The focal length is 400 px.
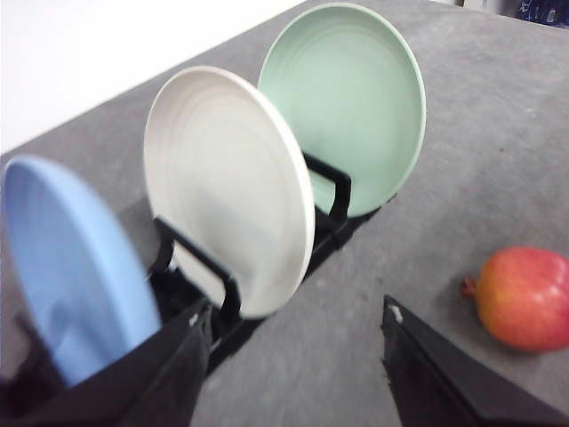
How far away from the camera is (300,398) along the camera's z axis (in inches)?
12.59

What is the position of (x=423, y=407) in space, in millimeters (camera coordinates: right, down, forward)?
(29, 44, 93)

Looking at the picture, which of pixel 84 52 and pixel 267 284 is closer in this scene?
pixel 267 284

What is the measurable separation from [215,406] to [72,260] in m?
0.16

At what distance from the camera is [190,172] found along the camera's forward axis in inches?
15.01

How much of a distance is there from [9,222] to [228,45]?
562 mm

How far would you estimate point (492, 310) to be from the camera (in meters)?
0.31

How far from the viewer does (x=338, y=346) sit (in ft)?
1.14

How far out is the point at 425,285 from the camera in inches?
15.15

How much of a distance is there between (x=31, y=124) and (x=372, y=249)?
52.6 cm

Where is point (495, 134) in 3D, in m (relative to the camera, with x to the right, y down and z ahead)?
(0.261, -0.102, 0.530)

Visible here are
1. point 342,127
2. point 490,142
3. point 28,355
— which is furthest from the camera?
point 490,142

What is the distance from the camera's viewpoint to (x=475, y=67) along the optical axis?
655 millimetres

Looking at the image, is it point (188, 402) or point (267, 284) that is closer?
point (188, 402)

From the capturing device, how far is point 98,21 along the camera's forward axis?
1.946 feet

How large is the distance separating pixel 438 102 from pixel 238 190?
382 millimetres

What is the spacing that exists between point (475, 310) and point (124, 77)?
618mm

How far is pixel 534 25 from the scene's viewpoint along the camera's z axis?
745 millimetres

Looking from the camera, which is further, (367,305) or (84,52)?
(84,52)

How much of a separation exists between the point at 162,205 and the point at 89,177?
0.630 ft

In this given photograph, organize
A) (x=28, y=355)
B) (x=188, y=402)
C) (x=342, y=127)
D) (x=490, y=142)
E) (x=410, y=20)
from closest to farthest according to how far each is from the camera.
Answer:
(x=188, y=402) → (x=28, y=355) → (x=342, y=127) → (x=490, y=142) → (x=410, y=20)

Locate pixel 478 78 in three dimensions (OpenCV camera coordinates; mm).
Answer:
(283, -208, 630)

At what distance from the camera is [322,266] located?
41.1cm
